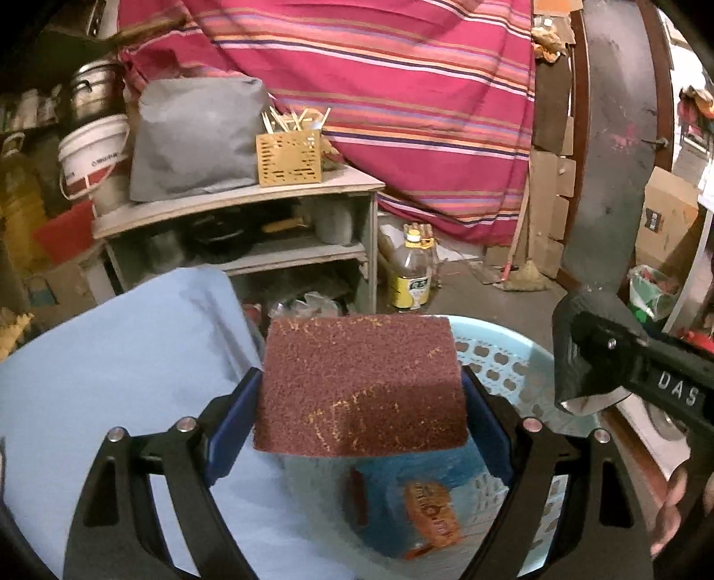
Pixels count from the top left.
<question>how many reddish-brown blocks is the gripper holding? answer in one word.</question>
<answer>one</answer>
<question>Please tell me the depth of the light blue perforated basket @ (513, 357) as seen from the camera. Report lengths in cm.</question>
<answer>24.8 centimeters.</answer>
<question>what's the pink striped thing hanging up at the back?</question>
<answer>it's a large piece of striped fabric hung like a curtain.</answer>
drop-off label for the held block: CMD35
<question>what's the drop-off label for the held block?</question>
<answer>CMD35</answer>
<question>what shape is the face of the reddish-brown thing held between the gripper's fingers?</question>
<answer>roughly rectangular</answer>
